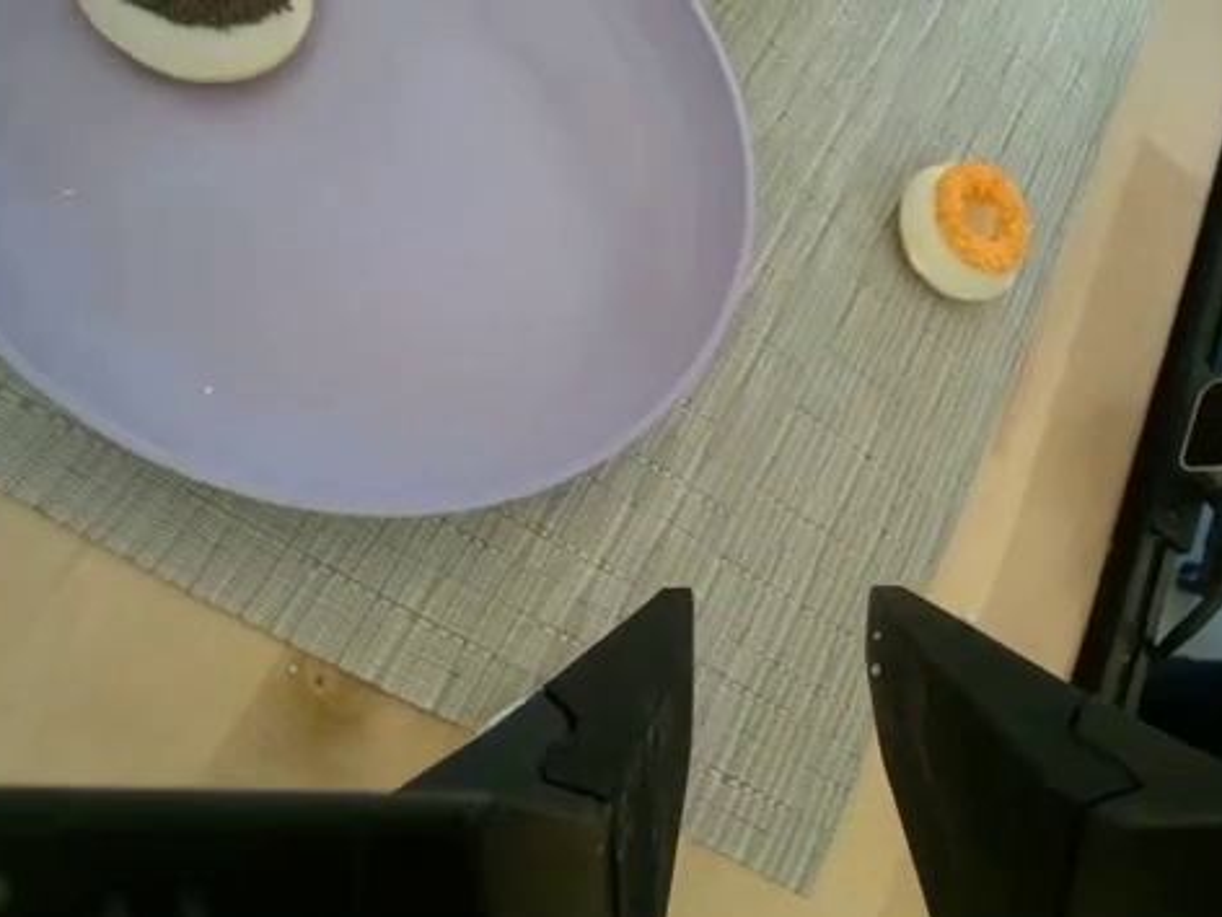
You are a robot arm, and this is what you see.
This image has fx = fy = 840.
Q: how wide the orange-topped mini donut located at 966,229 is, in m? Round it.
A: 0.04
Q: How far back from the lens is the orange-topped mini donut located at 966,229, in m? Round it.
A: 0.27
